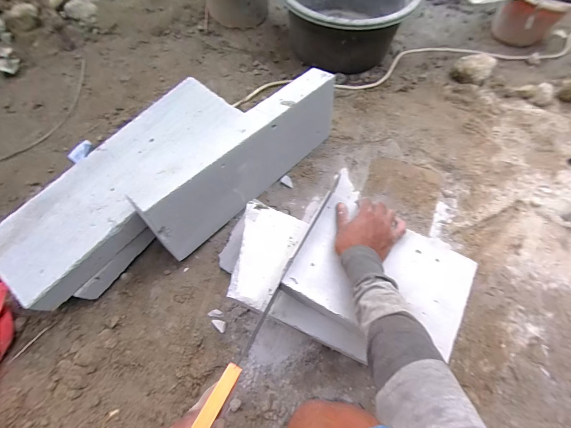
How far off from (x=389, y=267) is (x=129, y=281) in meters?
0.618

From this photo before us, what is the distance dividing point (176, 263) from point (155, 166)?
24.5cm

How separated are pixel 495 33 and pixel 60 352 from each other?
1.839m

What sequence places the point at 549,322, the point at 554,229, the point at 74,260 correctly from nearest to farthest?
the point at 74,260 → the point at 549,322 → the point at 554,229

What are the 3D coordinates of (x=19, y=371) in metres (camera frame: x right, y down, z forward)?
(-0.566, 0.337, 0.617)

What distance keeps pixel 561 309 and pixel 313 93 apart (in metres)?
0.776

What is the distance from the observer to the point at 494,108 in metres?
0.963

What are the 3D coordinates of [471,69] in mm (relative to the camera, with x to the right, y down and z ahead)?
(680, -527, 1057)

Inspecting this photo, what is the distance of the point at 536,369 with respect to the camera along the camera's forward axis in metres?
0.615

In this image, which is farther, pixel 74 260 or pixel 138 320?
pixel 138 320

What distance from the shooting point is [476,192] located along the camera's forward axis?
2.608 feet

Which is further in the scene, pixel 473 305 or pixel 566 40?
pixel 566 40

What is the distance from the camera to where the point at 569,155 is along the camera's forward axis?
2.860ft

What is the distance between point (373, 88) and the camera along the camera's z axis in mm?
1055

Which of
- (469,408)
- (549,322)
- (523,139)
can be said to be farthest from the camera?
(523,139)

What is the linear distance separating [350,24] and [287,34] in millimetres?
364

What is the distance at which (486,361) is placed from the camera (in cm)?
62.2

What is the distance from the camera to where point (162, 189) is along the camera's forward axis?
23.18 inches

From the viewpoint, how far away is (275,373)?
0.608 metres

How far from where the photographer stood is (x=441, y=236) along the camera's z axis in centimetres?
74.4

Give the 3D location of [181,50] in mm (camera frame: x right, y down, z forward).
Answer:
(-418, -659, 1165)

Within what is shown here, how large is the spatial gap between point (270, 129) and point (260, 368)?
535mm

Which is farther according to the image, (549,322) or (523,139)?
(523,139)
